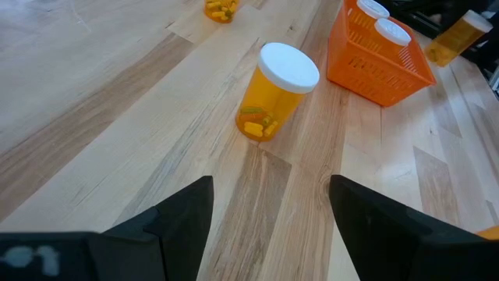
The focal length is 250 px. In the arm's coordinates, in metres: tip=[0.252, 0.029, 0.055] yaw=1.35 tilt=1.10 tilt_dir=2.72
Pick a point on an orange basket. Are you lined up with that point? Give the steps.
Orange basket: at (385, 79)
Where the gripper would land if it went straight down: (229, 239)
Gap right in the picture ~ 0.155 m
Gap up in the picture ~ 0.180 m
Picture right, in the arm's axes = (cos(yaw), sin(yaw)) = (cos(1.35), sin(1.35)) = (0.219, 0.976)
Picture up, in the arm's axes = (-sin(yaw), cos(yaw)) = (-0.976, 0.219)
Move = gap right * picture right + gap up * picture up = 0.155 * (0.219, 0.976) + 0.180 * (-0.976, 0.219) = (-0.142, 0.191) m
New position = tip + move = (0.252, 0.029) + (-0.142, 0.191) = (0.110, 0.220) m
Length of the move = sqrt((-0.142)**2 + 0.191**2) = 0.238 m
Lined up (within 0.02 m)? 0.238 >= 0.02, so no
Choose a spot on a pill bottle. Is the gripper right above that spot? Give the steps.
Pill bottle: at (284, 78)
Where the gripper would land if it went straight down: (229, 239)
Gap right in the picture ~ 0.010 m
Gap up in the picture ~ 0.079 m
Picture right, in the arm's axes = (cos(yaw), sin(yaw)) = (cos(1.35), sin(1.35)) = (0.219, 0.976)
Picture up, in the arm's axes = (-sin(yaw), cos(yaw)) = (-0.976, 0.219)
Move = gap right * picture right + gap up * picture up = 0.010 * (0.219, 0.976) + 0.079 * (-0.976, 0.219) = (-0.075, 0.027) m
New position = tip + move = (0.252, 0.029) + (-0.075, 0.027) = (0.177, 0.056) m
Length of the move = sqrt((-0.075)**2 + 0.027**2) = 0.080 m
Lined up (within 0.02 m)? 0.080 >= 0.02, so no
